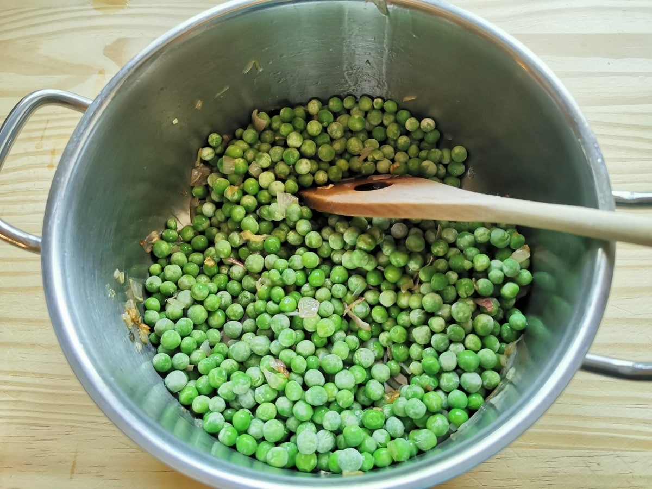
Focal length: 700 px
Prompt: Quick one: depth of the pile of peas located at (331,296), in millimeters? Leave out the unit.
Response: 313

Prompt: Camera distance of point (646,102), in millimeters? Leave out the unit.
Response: 344

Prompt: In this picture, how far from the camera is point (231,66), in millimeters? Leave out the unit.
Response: 297

